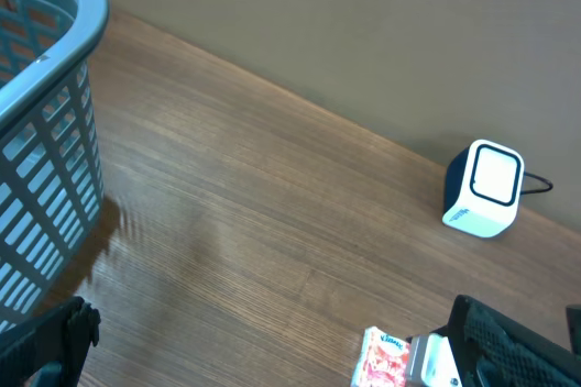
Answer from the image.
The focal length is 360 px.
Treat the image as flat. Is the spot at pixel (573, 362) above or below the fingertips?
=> Below
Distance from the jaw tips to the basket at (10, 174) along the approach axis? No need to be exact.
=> 14 centimetres
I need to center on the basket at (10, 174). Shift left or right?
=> Left
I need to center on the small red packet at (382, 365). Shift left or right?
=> Right
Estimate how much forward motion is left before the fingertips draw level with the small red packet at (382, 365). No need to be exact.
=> 20 centimetres
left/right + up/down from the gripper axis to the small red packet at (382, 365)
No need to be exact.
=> Right by 12 centimetres / down by 28 centimetres
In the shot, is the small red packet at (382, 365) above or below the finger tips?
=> Below
